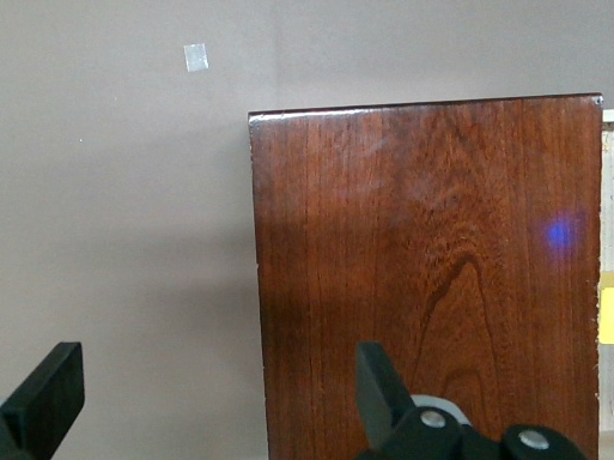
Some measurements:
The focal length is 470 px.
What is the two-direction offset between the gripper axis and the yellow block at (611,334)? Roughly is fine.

31 cm to the right, 9 cm down.

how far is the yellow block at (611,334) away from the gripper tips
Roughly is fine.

39 cm.

